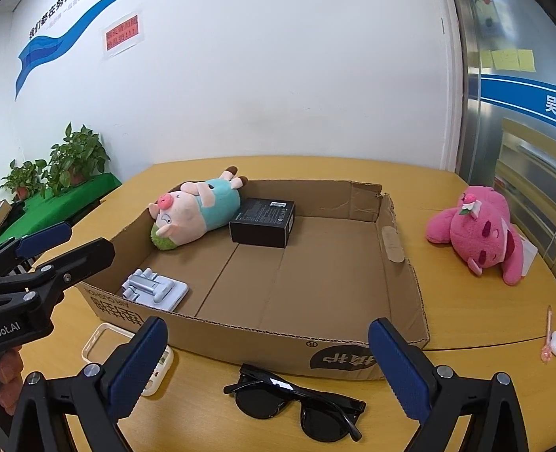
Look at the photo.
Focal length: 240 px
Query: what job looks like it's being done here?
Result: probably packing or unpacking a box
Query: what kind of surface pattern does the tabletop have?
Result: it has a light yellowish wood look.
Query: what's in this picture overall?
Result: an open cardboard box with a few things inside sits on a wooden table, with other items around it and black gripper parts at the edges of the view.
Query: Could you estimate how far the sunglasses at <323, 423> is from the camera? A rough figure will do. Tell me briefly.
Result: Looks like 0.17 m.
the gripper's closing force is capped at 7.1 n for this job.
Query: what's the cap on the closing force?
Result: it's capped at 7.1 n.
